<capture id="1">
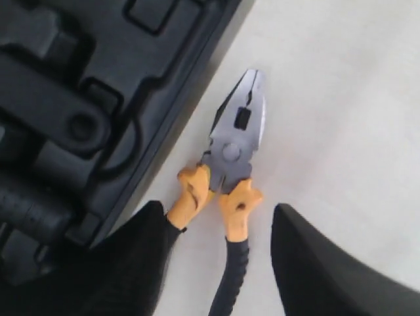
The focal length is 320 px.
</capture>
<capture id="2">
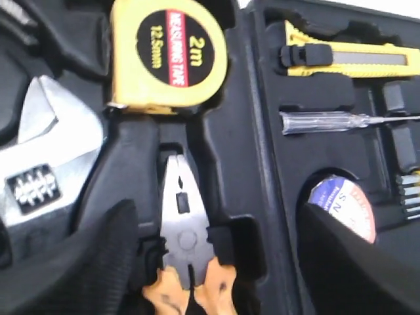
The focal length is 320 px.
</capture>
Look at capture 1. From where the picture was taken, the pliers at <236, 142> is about 16.3 cm away.
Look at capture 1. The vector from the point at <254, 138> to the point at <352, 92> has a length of 6.1 cm.
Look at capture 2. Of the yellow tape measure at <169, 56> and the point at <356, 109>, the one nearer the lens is the yellow tape measure at <169, 56>.
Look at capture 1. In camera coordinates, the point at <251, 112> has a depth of 16.1 cm.
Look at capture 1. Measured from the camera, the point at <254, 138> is 16.3 cm away.
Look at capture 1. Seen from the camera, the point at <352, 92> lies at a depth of 17.7 cm.
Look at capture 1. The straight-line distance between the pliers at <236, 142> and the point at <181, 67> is 4.6 cm.
